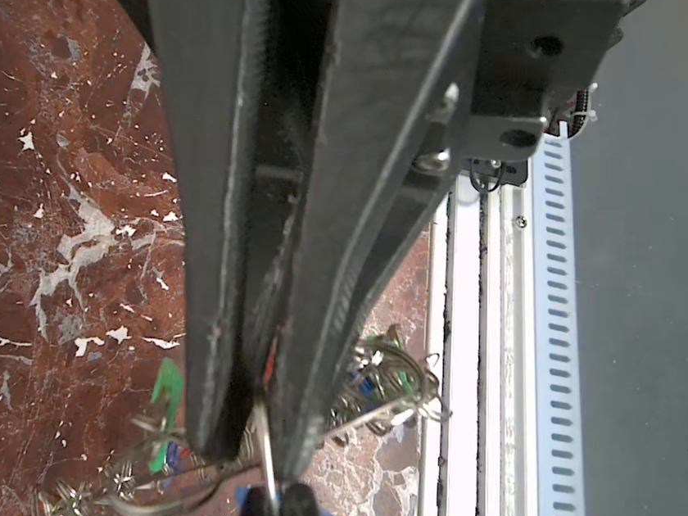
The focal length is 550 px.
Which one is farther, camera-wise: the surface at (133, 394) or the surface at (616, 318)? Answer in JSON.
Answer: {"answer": "surface at (616, 318)"}
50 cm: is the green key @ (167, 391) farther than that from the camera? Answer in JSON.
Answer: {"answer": false}
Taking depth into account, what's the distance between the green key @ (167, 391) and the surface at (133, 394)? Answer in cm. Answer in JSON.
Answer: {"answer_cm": 2.1}
